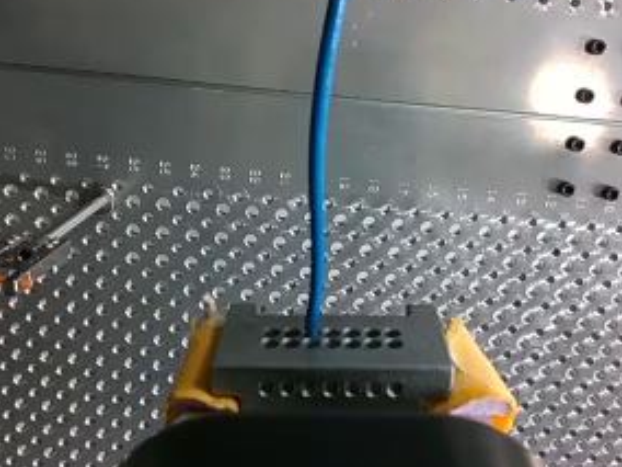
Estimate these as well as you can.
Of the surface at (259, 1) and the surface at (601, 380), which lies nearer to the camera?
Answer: the surface at (259, 1)
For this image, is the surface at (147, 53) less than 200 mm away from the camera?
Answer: nope
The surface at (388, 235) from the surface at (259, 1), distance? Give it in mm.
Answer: 172 mm
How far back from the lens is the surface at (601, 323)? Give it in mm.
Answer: 467 mm
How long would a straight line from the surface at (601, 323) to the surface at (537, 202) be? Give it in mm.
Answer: 103 mm
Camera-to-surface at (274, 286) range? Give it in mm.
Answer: 462 mm
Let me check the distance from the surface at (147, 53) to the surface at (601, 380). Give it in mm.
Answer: 389 mm
